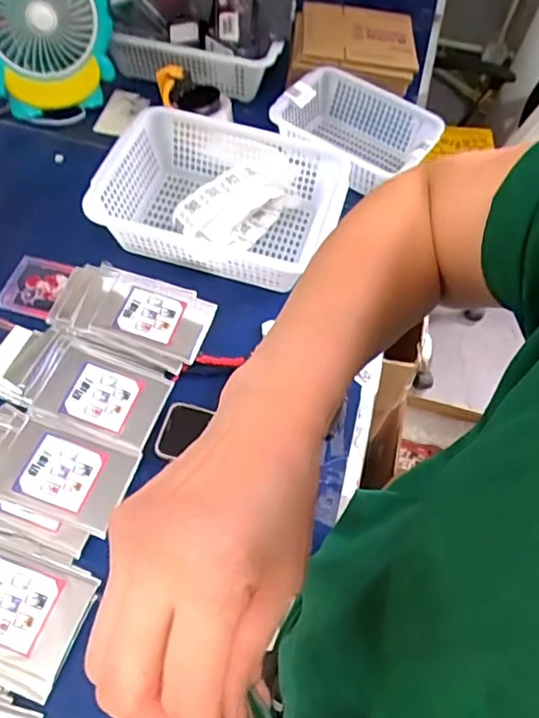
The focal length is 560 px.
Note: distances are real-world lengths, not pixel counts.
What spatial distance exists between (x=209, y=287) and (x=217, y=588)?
70.8 centimetres

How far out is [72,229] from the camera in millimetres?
952

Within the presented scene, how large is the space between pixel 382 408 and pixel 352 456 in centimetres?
39.1

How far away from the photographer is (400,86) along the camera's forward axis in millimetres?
1095

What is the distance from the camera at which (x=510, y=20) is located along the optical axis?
6.567ft

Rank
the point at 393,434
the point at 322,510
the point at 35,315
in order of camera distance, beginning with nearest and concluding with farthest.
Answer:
the point at 322,510 < the point at 35,315 < the point at 393,434

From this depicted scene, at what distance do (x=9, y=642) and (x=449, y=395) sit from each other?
55.85 inches

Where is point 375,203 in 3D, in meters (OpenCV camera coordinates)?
(0.062, -0.092, 0.331)

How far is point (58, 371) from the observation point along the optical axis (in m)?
0.76

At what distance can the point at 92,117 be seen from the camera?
110.4 cm

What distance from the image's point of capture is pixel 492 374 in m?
1.65

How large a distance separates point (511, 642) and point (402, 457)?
130.1 centimetres

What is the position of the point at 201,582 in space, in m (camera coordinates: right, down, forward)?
(-0.022, 0.072, 0.182)

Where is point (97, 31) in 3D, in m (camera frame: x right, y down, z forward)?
(-0.308, -0.586, 1.006)

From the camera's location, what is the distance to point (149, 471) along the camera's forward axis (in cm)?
71.2

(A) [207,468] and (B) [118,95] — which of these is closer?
(A) [207,468]

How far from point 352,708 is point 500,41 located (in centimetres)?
248.0

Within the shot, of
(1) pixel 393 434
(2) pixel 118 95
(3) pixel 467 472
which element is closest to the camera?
(3) pixel 467 472

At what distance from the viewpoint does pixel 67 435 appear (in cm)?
71.1

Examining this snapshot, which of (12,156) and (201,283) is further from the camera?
(12,156)

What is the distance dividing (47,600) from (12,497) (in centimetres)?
12.6

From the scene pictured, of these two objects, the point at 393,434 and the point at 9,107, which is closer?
the point at 9,107

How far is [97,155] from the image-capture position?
3.390 ft
